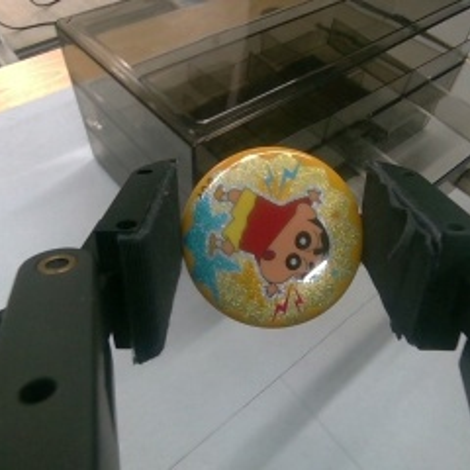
Q1. Judging by the image, how wide do you think the round cartoon badge is? A rough figure will do.
A1. 4cm

